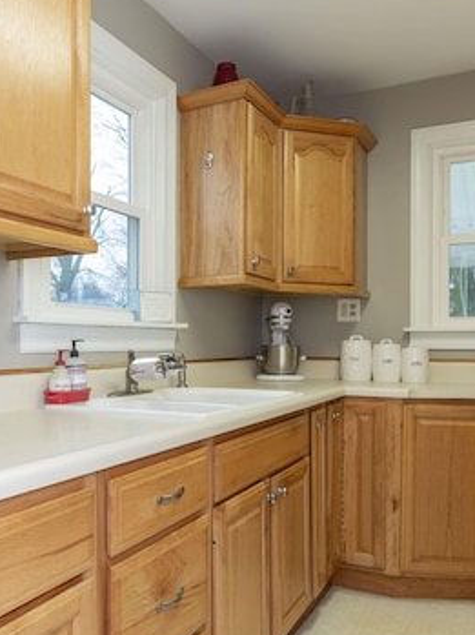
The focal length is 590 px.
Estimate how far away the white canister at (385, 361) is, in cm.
291.8
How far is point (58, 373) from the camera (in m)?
1.793
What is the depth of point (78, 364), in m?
1.824
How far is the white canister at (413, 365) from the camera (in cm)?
286.9
